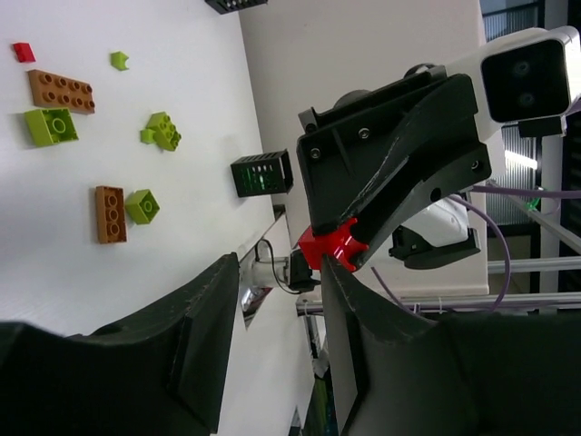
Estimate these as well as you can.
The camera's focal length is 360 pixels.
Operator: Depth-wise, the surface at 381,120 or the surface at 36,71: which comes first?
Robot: surface at 381,120
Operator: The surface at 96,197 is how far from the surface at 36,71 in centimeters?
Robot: 13.0
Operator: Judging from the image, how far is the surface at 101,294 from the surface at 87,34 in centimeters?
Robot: 29.2
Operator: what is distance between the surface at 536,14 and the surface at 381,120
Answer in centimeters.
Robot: 424.8
